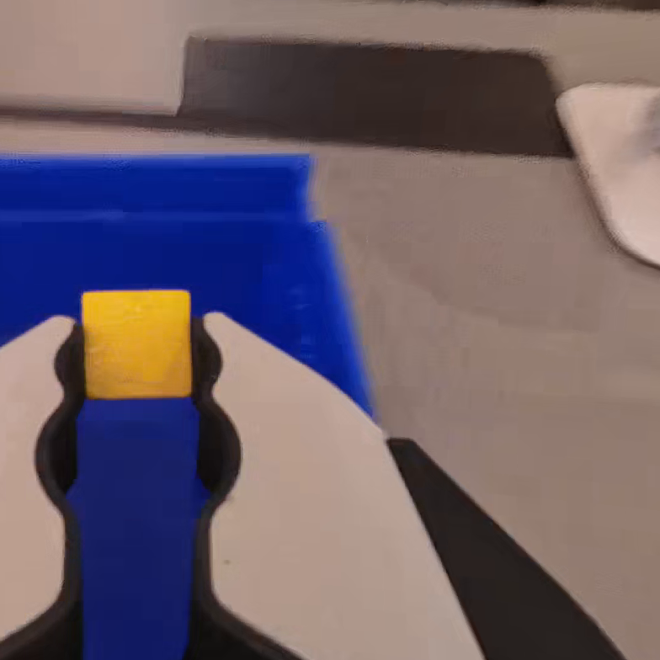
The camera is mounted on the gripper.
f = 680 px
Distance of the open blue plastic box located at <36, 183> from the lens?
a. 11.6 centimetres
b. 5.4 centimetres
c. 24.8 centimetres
c
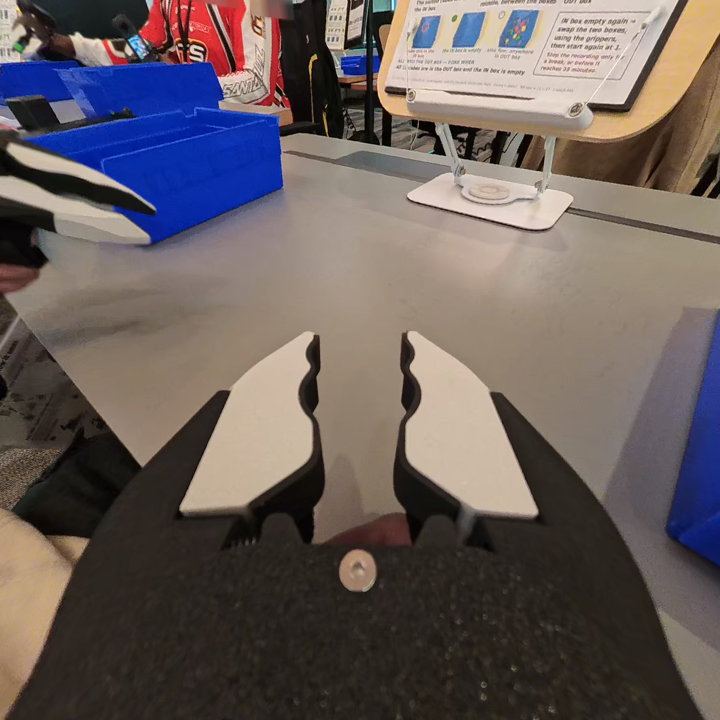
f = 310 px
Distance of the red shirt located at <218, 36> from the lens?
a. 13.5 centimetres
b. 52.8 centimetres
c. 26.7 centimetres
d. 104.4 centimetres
d
